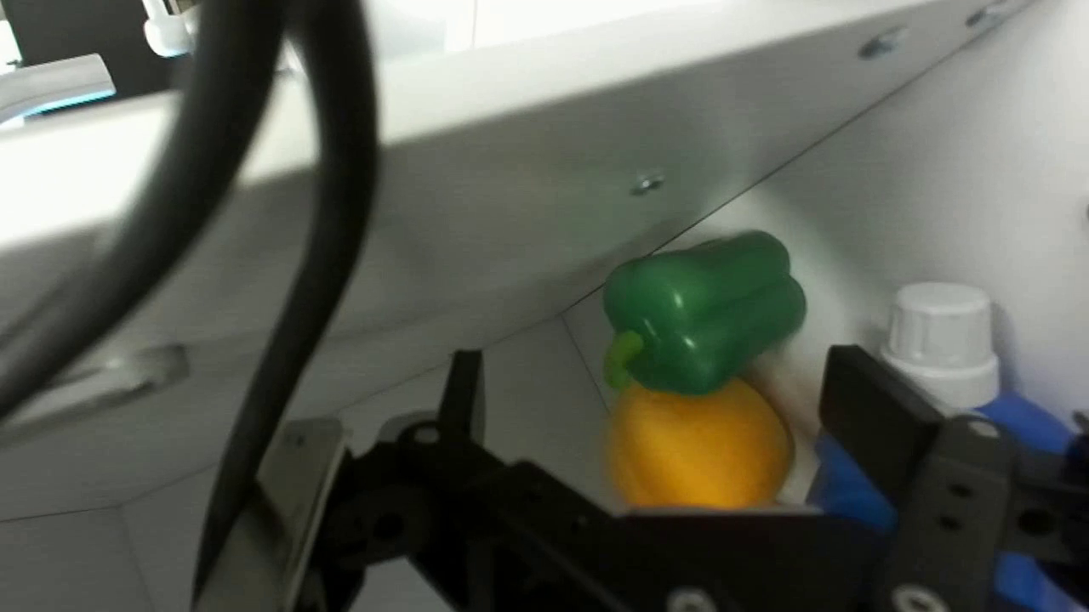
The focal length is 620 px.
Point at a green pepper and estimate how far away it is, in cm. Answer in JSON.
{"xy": [704, 303], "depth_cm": 17.7}
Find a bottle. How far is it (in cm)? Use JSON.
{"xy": [939, 351], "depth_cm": 14.5}
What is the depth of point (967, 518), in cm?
8.5
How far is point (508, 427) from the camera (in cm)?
33.3
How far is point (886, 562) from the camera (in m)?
0.07
